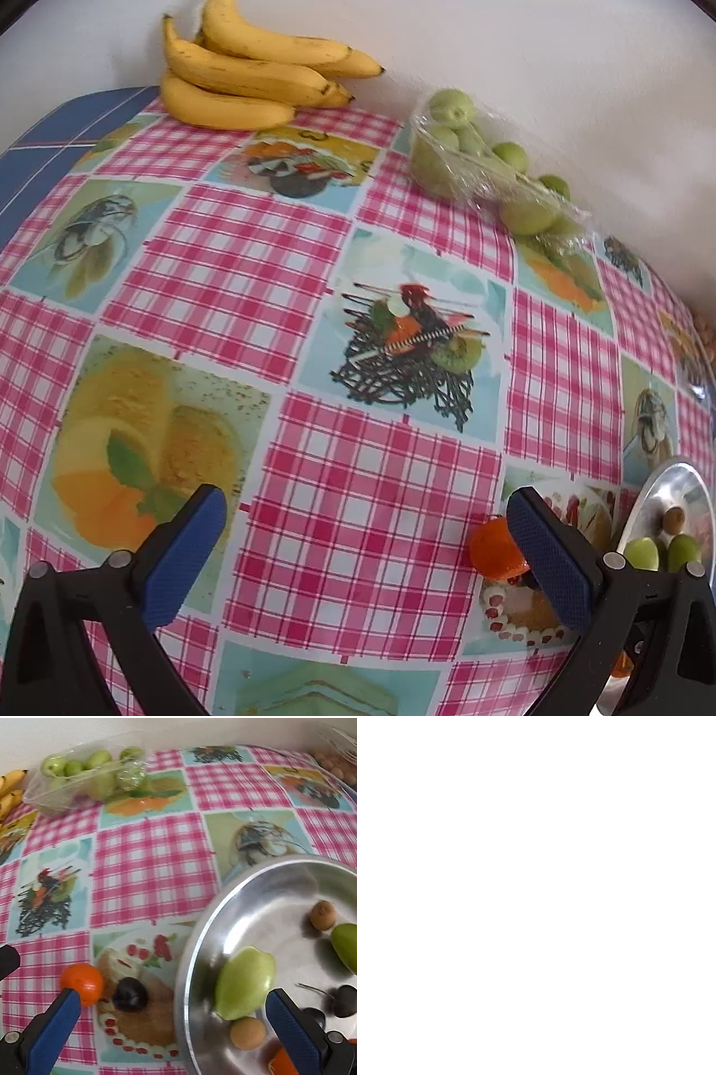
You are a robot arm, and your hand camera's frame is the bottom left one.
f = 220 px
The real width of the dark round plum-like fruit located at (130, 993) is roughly 27 millimetres.
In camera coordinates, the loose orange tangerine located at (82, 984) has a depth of 151 millimetres.
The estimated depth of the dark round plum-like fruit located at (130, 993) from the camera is 156 millimetres.
